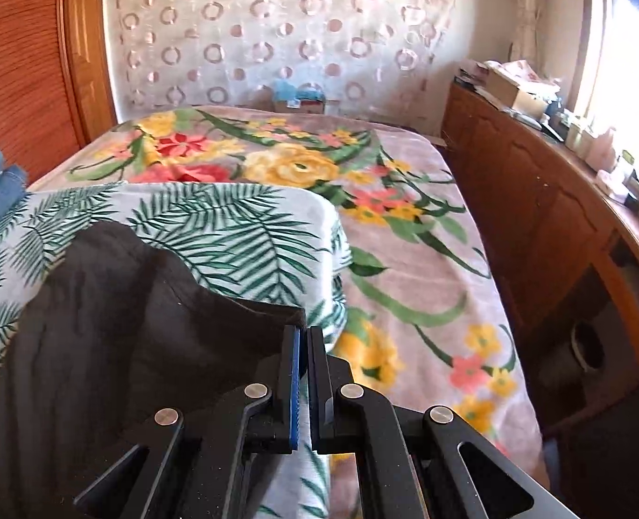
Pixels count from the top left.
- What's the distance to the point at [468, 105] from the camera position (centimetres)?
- Estimated at 141.3 cm.
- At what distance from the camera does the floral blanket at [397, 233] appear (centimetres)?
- It's roughly 69.1 cm from the lens.
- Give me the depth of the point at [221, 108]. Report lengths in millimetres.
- It's 1174 mm away.
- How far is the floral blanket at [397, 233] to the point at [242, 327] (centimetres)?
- Best guess: 58.4 cm.
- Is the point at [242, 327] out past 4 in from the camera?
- Yes
